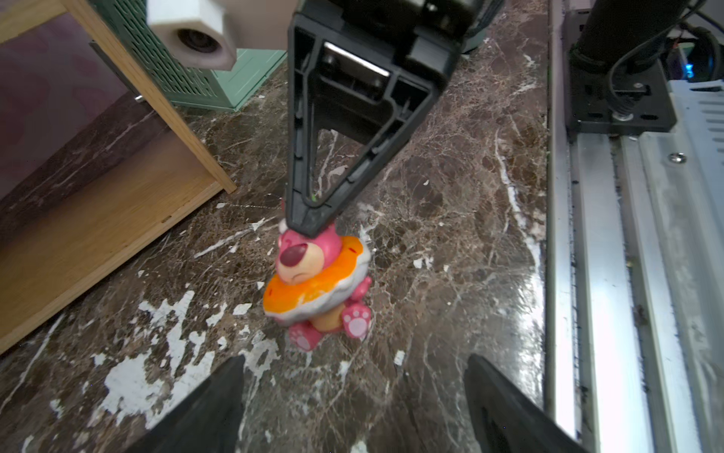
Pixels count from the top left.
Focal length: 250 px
### Please estimate the fingertips' distance from the chubby pink bear toy near column 318, row 287. Don't use digits.
three centimetres

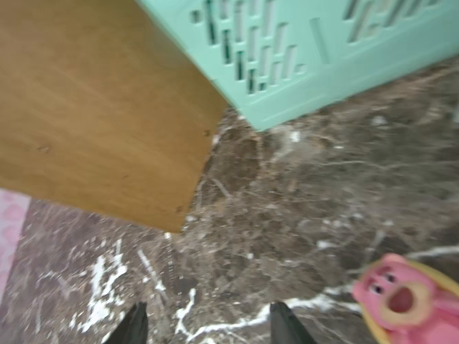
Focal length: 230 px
### Please estimate the fingertips' distance from the pink toy near column 440, row 331. Don't use digits.
twelve centimetres

